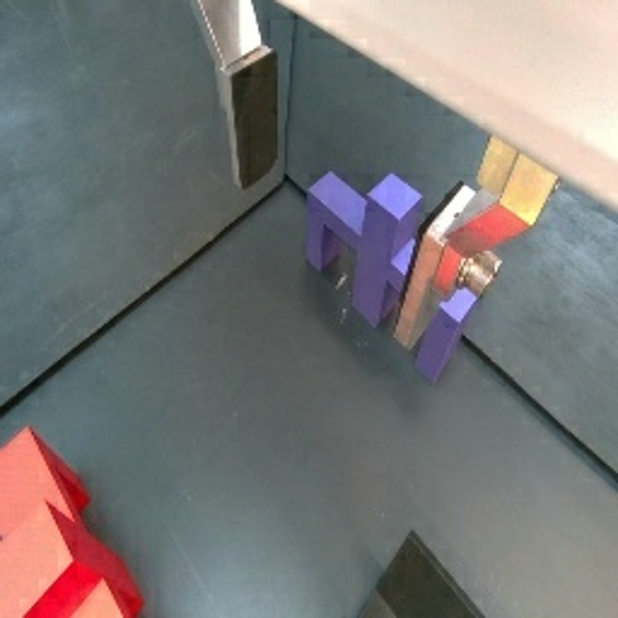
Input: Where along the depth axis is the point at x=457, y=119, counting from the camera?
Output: 13.7 in.
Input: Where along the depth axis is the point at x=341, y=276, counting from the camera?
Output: 15.1 in.
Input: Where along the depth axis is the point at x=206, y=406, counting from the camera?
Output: 12.4 in.
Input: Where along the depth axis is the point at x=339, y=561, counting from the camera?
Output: 10.4 in.
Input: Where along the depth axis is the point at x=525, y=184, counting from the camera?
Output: 3.4 in.
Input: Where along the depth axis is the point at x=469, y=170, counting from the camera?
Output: 13.4 in.
